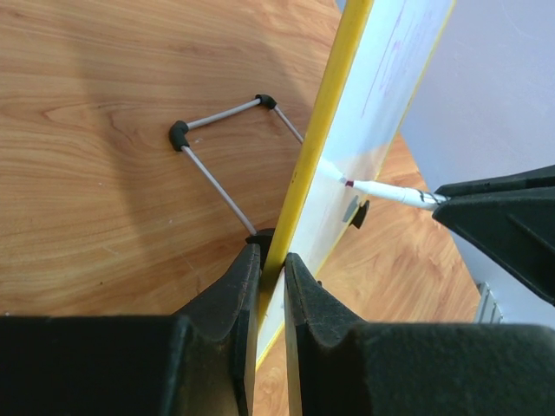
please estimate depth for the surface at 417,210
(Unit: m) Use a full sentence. The surface at 417,210 appears at a camera distance of 0.616 m.
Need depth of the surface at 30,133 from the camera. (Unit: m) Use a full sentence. Seen from the camera, the surface at 30,133 lies at a depth of 0.200 m.
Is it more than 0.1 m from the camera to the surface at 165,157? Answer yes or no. yes
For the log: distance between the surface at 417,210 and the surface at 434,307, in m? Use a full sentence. The surface at 434,307 lies at a distance from the surface at 417,210 of about 0.168 m.
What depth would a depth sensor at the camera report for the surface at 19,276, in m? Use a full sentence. The z-distance from the camera to the surface at 19,276 is 0.171 m.
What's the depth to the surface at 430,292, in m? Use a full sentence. The camera is separated from the surface at 430,292 by 0.521 m.
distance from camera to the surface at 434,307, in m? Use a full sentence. Looking through the camera, the surface at 434,307 is about 0.514 m away.
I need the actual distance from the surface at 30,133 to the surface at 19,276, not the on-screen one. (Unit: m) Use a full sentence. The distance separating the surface at 30,133 and the surface at 19,276 is roughly 0.079 m.
